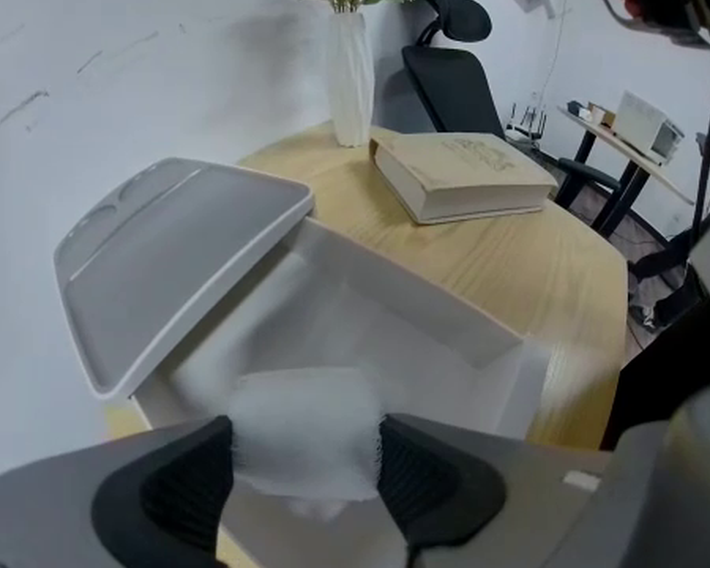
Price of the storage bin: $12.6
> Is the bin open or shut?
It is open
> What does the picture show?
A gripper holds a soft white item over a pale bin on a wooden table, with a thick book and a white vase nearby.
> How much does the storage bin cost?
$12.6
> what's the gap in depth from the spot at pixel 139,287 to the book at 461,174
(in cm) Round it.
15 centimeters
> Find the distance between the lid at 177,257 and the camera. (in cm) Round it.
13 centimeters
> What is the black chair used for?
Sitting
